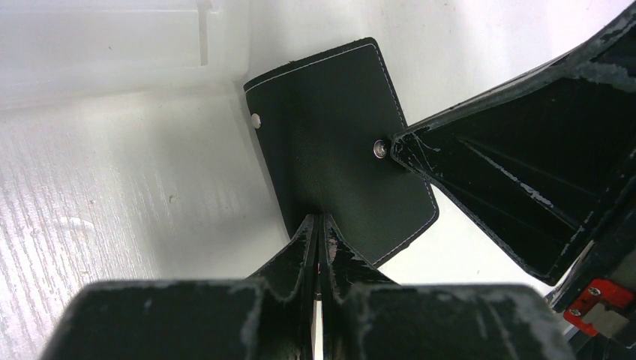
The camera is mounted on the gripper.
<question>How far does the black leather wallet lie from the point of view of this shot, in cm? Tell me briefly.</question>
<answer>That's 14.9 cm.</answer>
